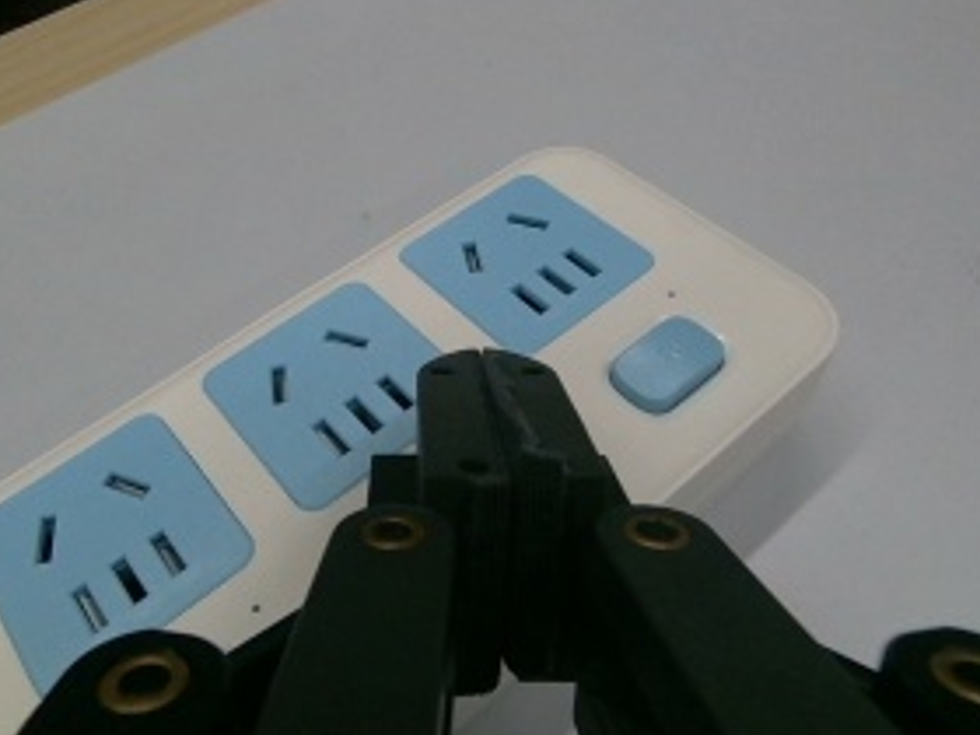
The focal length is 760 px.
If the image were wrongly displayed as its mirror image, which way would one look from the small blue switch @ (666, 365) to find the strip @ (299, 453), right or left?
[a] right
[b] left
a
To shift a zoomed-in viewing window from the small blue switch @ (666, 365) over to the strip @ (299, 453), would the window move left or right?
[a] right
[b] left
b
